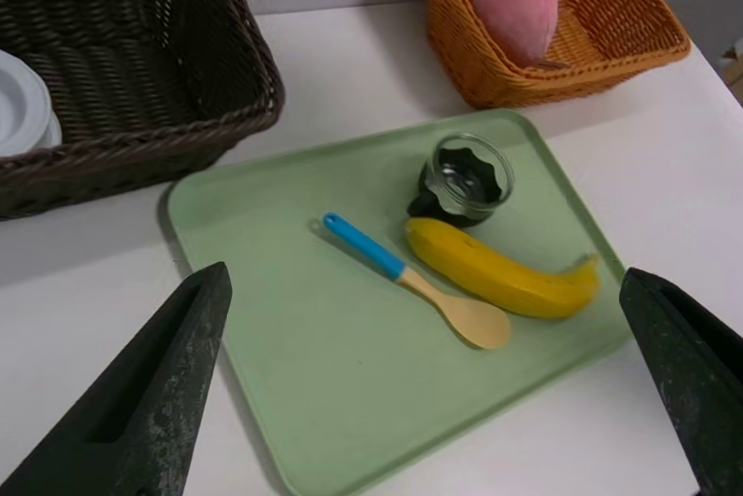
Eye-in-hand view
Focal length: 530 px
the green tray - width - 0.269 m
